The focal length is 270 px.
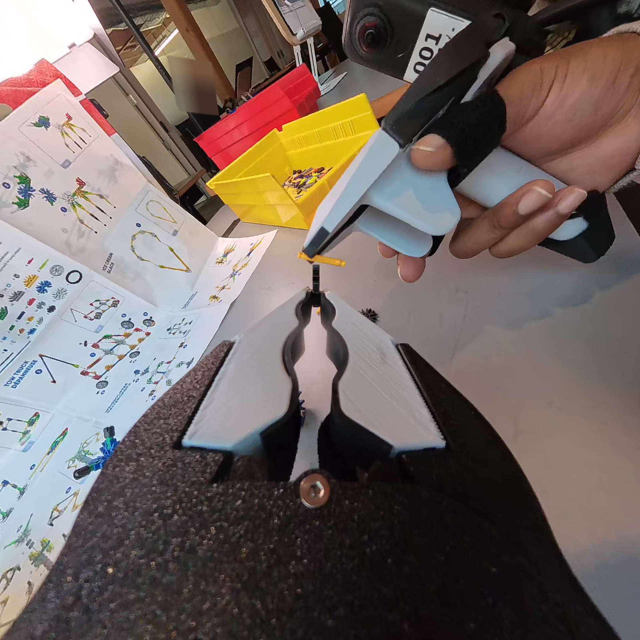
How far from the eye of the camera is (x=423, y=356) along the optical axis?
8.09 inches

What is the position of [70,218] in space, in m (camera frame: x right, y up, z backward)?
(-0.340, 0.138, -0.365)

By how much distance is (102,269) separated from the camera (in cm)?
39.5

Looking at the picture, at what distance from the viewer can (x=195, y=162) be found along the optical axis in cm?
454.1

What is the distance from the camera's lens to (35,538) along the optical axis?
267 mm

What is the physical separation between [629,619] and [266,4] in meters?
1.188

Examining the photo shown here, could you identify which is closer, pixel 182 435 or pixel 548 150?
pixel 182 435

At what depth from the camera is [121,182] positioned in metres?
0.418

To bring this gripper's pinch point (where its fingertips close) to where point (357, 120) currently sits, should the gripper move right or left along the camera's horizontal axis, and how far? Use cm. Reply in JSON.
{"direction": "right", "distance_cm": 6.2}

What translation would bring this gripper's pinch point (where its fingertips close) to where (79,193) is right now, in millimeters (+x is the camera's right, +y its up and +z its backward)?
(-334, 161, -219)

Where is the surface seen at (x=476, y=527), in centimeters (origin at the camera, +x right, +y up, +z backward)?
(2.8, -3.7, -4.7)

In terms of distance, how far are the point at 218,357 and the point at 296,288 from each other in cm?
26.2

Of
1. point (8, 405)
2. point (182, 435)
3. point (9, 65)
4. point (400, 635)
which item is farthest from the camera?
point (9, 65)

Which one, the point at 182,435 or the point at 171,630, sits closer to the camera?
the point at 171,630

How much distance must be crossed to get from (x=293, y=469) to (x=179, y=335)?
0.988 ft

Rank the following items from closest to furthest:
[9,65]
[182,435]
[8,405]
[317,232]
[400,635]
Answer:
1. [400,635]
2. [182,435]
3. [317,232]
4. [8,405]
5. [9,65]

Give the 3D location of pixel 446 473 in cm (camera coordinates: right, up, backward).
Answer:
(2.8, -3.3, -5.9)

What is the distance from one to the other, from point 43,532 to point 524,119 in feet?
1.664

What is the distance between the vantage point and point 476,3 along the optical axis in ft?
0.497

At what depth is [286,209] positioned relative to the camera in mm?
426

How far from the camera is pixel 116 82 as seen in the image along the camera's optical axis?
365.2 cm

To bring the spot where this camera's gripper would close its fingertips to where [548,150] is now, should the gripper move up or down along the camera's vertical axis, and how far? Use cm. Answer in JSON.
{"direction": "up", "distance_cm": 7.6}

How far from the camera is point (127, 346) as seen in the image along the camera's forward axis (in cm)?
43.3

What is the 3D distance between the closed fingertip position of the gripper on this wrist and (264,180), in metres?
0.311

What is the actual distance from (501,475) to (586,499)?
115 millimetres

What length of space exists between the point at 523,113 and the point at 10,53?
755 millimetres

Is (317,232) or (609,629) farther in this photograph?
(317,232)
